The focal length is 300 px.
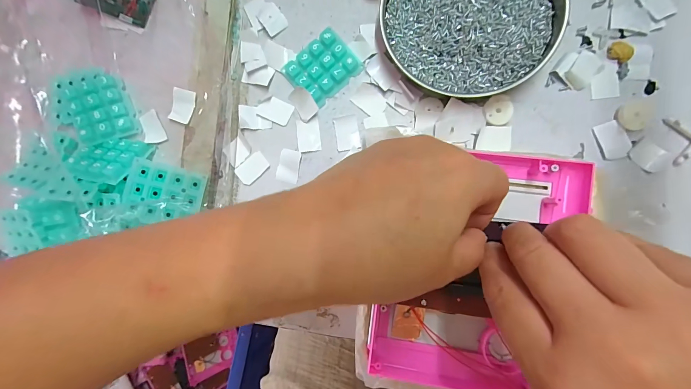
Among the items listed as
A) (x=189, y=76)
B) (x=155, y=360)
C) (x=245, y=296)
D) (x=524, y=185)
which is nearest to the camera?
(x=245, y=296)

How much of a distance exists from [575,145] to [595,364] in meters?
0.197

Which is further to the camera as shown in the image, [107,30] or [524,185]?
[107,30]

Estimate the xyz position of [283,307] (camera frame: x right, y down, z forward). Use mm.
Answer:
(-22, 41, 109)

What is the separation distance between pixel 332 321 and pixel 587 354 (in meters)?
0.188

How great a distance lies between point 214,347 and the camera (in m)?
0.755

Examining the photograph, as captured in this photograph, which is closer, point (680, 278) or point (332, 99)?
point (680, 278)

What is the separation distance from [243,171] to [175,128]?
0.074m

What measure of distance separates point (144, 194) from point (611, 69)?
1.274 feet

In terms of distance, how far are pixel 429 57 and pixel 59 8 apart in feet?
1.183

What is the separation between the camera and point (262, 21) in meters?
0.273

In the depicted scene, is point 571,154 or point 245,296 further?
point 571,154

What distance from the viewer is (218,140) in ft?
0.894

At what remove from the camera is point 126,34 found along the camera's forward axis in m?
0.288

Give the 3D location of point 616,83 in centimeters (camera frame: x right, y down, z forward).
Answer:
(21.4, -8.8, 24.0)

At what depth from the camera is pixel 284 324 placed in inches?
10.39

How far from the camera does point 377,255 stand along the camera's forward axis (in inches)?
4.40

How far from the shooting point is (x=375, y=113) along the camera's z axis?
10.34 inches

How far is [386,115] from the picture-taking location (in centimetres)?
26.1

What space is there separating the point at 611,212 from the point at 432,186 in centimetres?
19.7

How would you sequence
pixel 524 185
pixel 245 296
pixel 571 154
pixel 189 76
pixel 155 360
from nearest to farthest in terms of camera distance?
pixel 245 296 → pixel 524 185 → pixel 571 154 → pixel 189 76 → pixel 155 360

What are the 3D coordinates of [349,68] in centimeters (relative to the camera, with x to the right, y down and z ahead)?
(0.3, -10.9, 26.1)

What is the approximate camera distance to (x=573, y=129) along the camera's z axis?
0.244m
